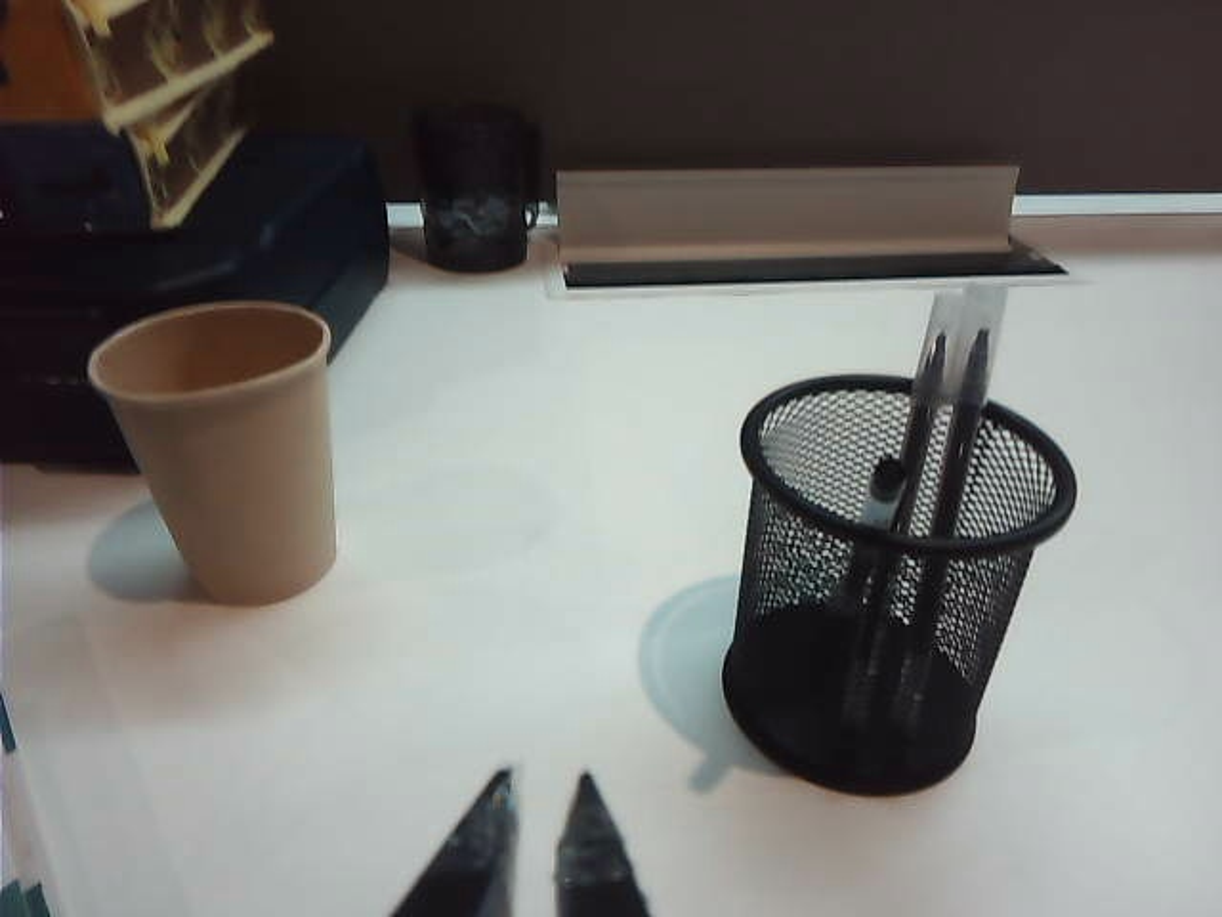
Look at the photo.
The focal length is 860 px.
Prompt: Along whichever side is longest, how long is the small dark cup at pixel (474, 188)? Answer in a sentence.
Response: My estimate is 5 in.

Prompt: Would you mind estimating how wide the small dark cup at pixel (474, 188) is? Tell me briefly.
Response: Probably around 3 in.

Prompt: What length does the beige cup at pixel (220, 461) have? Tell me briefly.
Response: Estimated 4 in.

Prompt: Compare the depth of the small dark cup at pixel (474, 188) and the beige cup at pixel (220, 461); which is closer to the camera? Tell me briefly.
Response: The beige cup, I think.

Prompt: Tell me how far into the scene the pen container sits, measured from the camera. Answer in a sentence.
Response: I'd say 9 in.

Prompt: the depth at the pens? Answer in a sentence.
Response: It's roughly 10 in from the lens.

